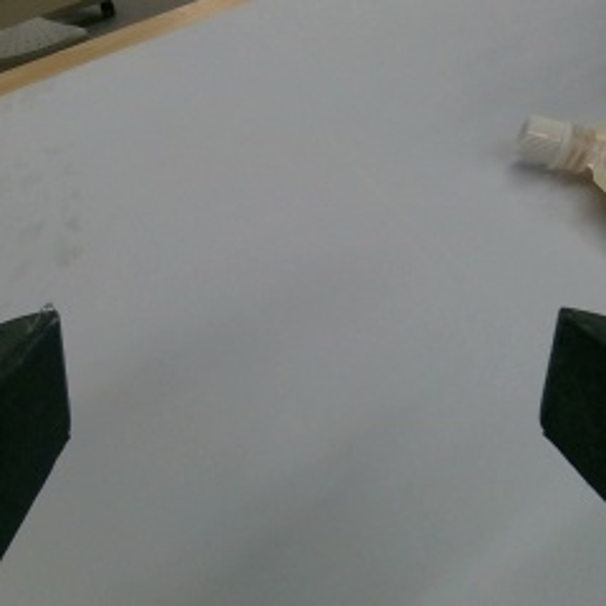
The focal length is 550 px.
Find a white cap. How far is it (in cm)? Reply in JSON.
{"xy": [546, 142], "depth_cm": 22.5}
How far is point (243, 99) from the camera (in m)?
0.31
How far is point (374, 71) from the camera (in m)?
0.31
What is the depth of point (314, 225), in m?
0.23
